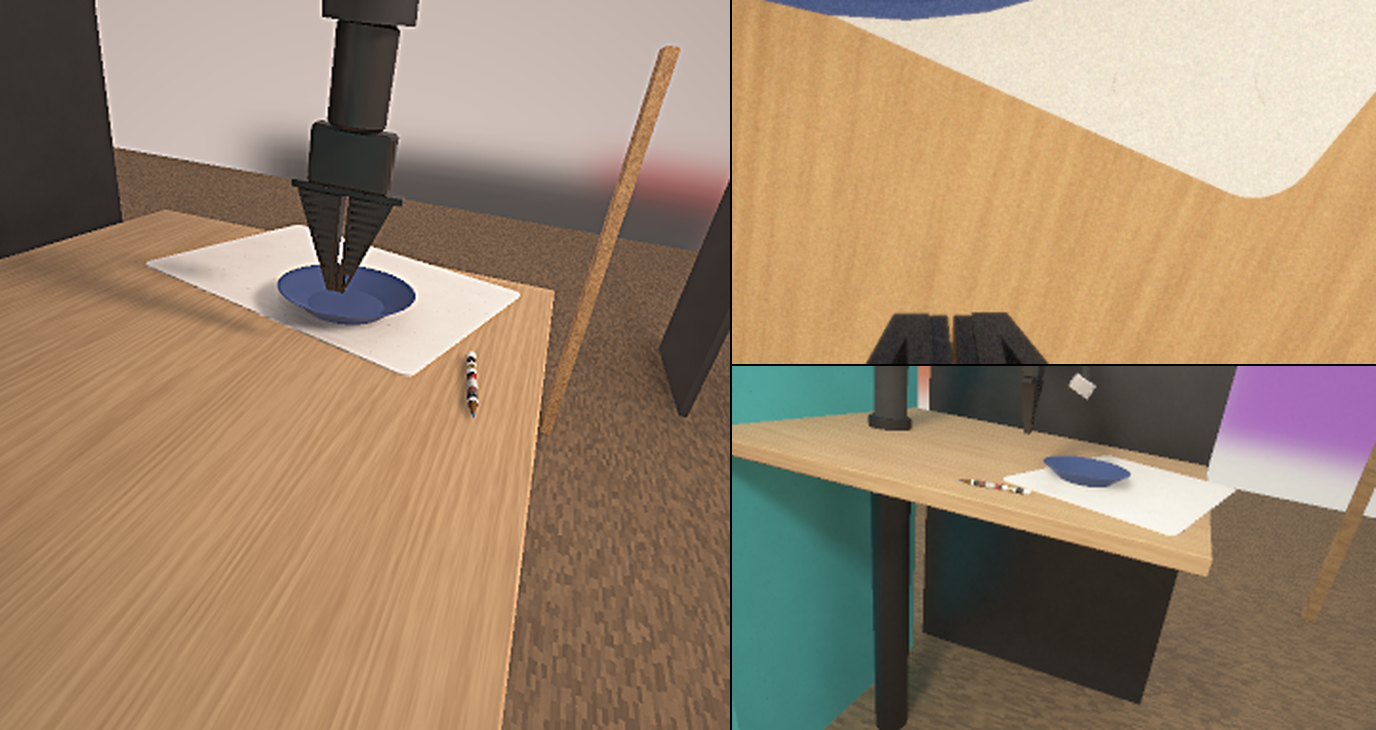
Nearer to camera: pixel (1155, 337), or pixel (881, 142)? Pixel (881, 142).
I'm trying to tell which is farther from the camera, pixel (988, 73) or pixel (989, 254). Pixel (989, 254).
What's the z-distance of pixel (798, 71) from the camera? 0.146 metres.
